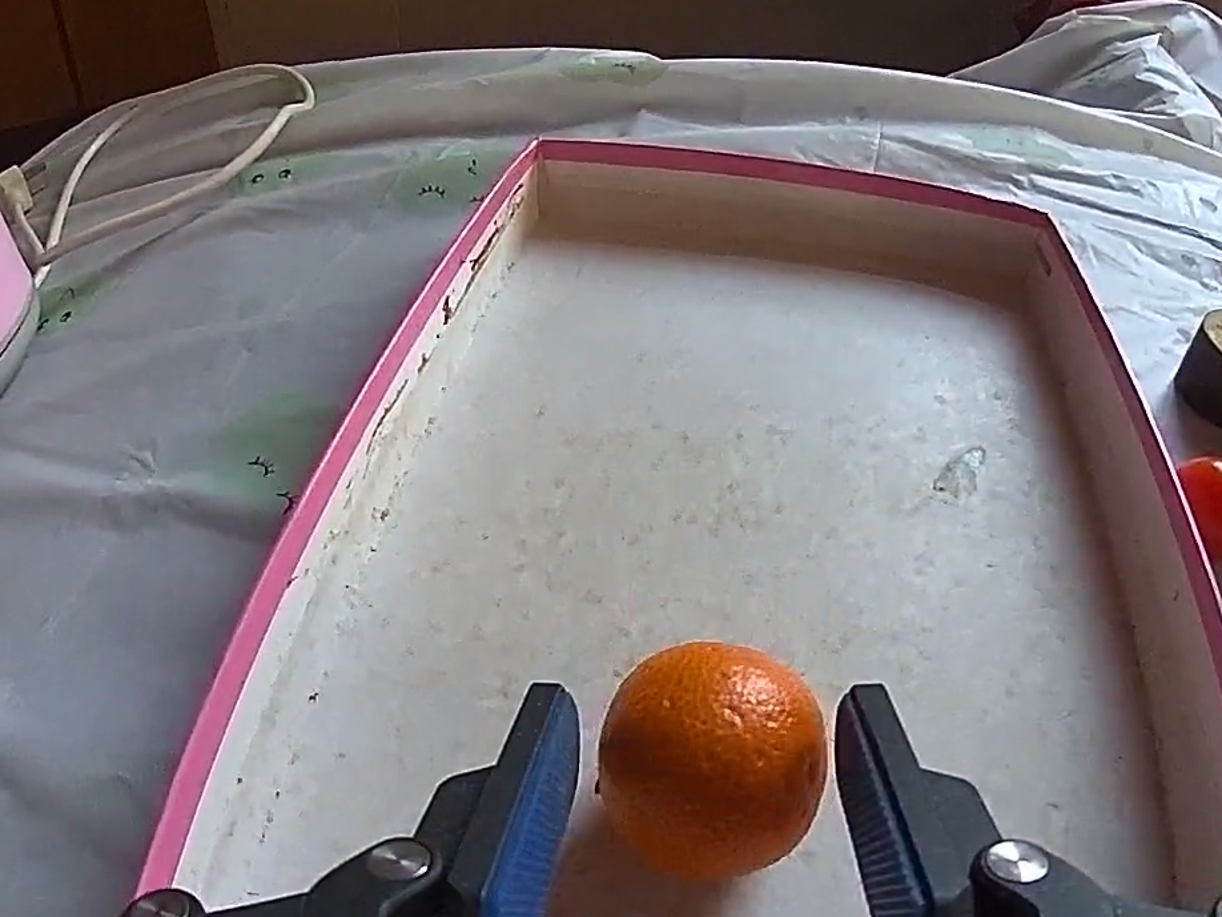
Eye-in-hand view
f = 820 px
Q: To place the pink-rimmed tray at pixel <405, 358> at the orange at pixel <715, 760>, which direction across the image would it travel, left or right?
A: right
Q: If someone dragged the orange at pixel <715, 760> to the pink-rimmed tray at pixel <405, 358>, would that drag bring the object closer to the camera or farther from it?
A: farther
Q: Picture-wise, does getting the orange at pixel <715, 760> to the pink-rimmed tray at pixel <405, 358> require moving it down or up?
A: up
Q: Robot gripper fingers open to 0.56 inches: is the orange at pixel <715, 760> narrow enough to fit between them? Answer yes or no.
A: no
